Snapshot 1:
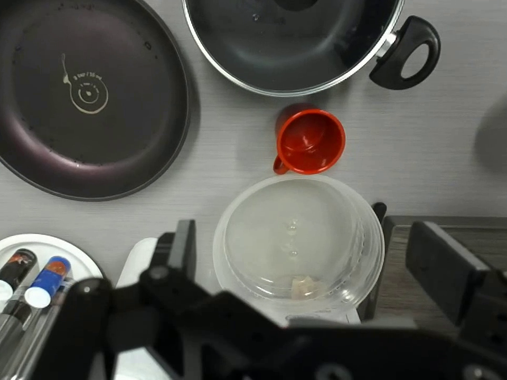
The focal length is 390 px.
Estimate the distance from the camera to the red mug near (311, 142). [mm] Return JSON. {"estimate_mm": 607}
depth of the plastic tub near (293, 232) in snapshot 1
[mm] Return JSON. {"estimate_mm": 663}
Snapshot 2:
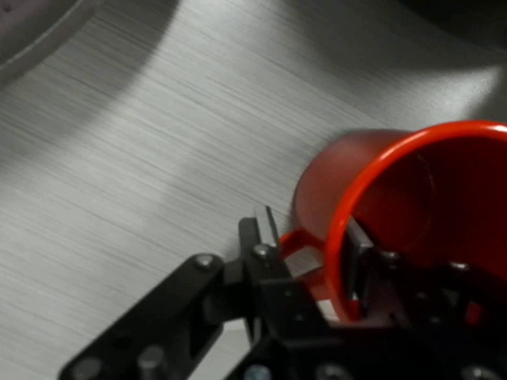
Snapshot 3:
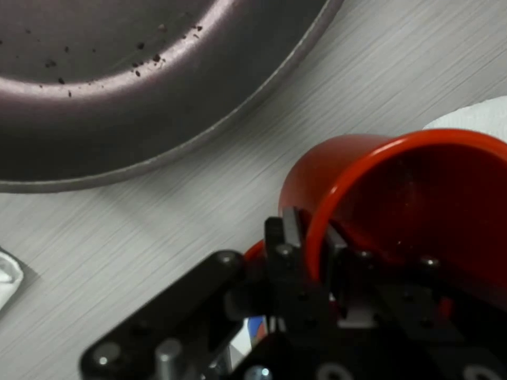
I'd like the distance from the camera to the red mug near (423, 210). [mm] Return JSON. {"estimate_mm": 214}
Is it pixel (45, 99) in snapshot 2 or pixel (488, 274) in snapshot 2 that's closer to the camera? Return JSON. {"estimate": "pixel (488, 274) in snapshot 2"}
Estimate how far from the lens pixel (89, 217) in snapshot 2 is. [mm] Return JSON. {"estimate_mm": 206}
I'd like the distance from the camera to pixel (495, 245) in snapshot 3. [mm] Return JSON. {"estimate_mm": 176}
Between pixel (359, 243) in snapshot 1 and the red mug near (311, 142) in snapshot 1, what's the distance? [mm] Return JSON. {"estimate_mm": 183}
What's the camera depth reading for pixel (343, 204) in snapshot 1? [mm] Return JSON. {"estimate_mm": 617}
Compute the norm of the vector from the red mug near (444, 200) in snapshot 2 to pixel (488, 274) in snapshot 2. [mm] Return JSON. {"estimate_mm": 83}
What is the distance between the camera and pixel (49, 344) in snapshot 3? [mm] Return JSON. {"estimate_mm": 301}
